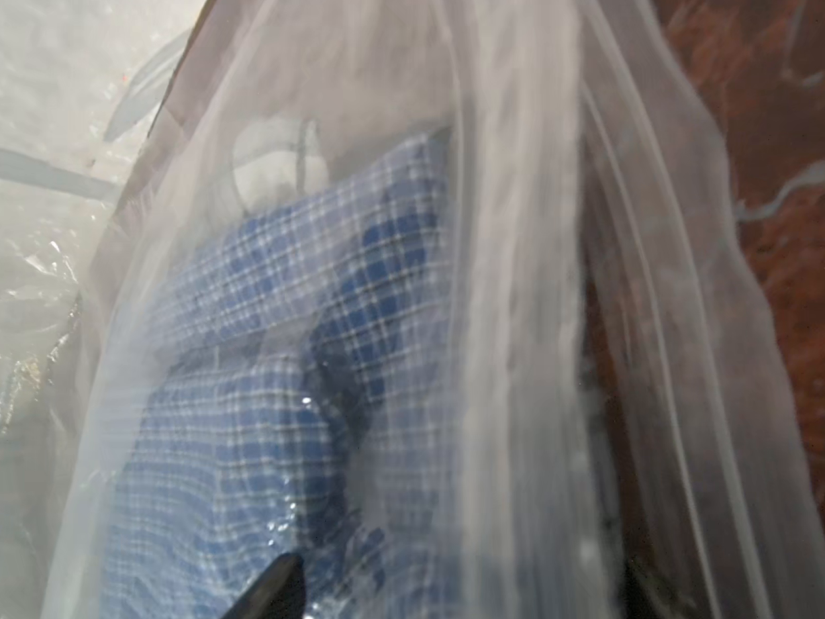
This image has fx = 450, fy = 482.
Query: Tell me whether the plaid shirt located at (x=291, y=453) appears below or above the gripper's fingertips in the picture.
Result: In the picture, the plaid shirt located at (x=291, y=453) is above the gripper's fingertips.
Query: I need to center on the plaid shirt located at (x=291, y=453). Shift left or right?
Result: Should be left.
